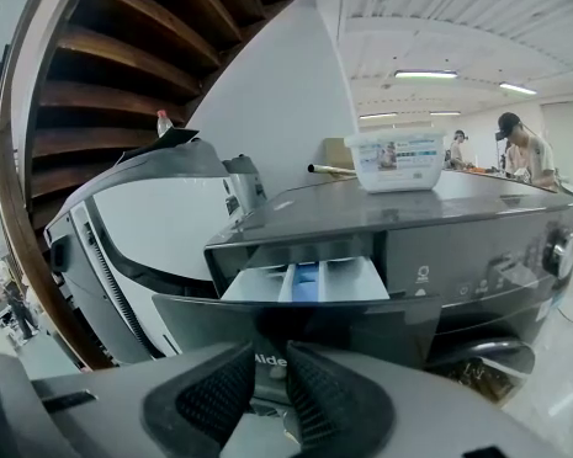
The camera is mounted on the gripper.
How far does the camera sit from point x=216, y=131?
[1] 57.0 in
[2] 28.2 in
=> 1
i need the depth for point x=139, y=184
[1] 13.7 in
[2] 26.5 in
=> 1
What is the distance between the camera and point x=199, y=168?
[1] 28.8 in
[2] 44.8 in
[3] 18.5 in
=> 3
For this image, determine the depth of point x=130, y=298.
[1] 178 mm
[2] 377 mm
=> 2
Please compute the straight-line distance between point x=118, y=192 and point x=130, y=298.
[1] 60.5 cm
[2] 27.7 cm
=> 2
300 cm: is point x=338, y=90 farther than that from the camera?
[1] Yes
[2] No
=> 2
